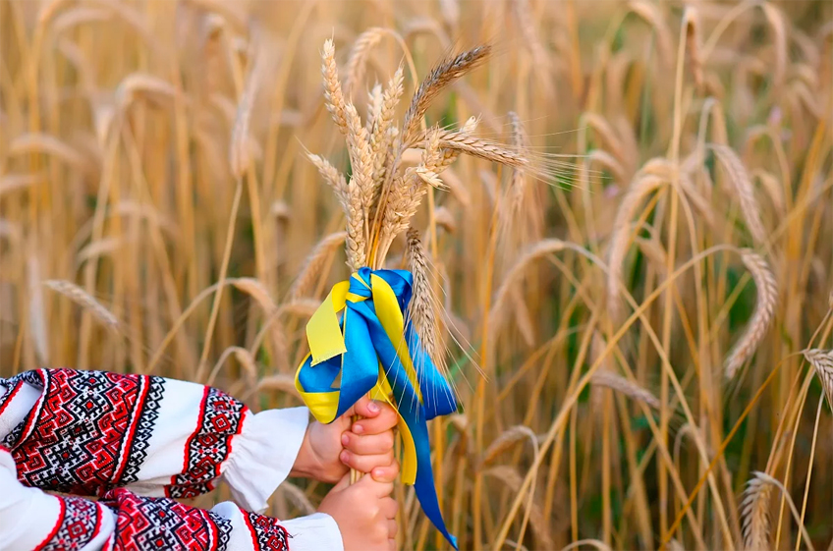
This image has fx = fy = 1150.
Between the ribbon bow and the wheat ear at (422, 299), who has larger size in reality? ribbon bow
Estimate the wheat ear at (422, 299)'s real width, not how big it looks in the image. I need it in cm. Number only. 1.6
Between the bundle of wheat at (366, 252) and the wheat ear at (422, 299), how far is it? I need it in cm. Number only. 6.3
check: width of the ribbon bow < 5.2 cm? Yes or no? No.
